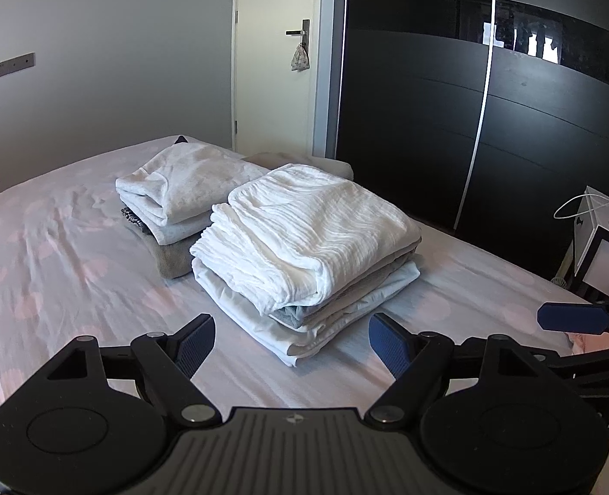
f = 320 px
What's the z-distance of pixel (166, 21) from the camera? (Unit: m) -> 1.633
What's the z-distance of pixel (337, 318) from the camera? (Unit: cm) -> 41.5
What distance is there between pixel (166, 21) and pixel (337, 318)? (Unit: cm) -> 224.0
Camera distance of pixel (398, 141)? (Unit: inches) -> 64.1
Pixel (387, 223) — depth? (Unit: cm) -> 42.2
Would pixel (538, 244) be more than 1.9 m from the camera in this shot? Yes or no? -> No
